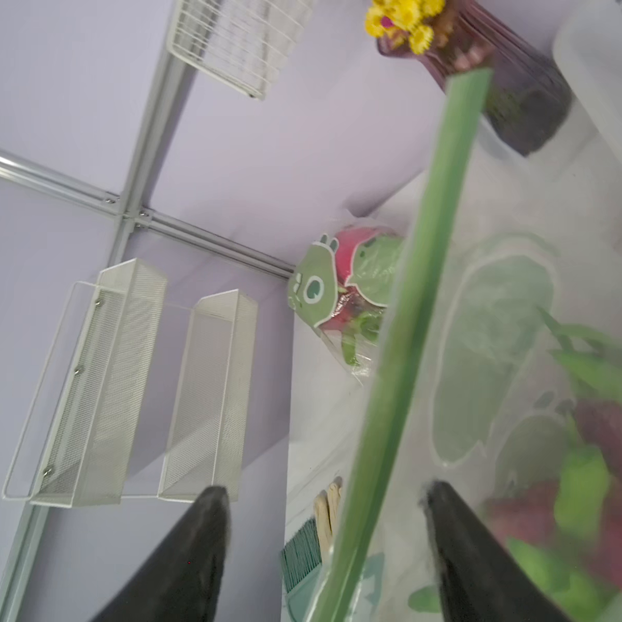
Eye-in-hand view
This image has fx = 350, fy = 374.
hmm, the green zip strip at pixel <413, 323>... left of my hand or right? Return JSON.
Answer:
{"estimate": "right"}
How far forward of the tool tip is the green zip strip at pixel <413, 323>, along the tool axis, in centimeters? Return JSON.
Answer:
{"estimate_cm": 2.3}
